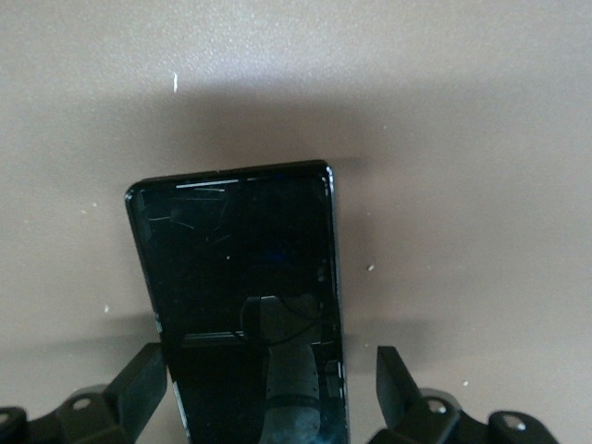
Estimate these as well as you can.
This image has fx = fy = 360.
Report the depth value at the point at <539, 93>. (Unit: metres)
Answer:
0.125 metres
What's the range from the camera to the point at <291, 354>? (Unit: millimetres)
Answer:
139 millimetres
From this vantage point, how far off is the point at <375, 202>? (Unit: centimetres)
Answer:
13.6 centimetres
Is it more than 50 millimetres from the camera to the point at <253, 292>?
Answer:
Yes
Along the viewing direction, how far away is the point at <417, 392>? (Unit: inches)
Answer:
4.5 inches
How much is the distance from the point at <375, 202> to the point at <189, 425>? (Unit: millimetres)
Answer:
121 millimetres
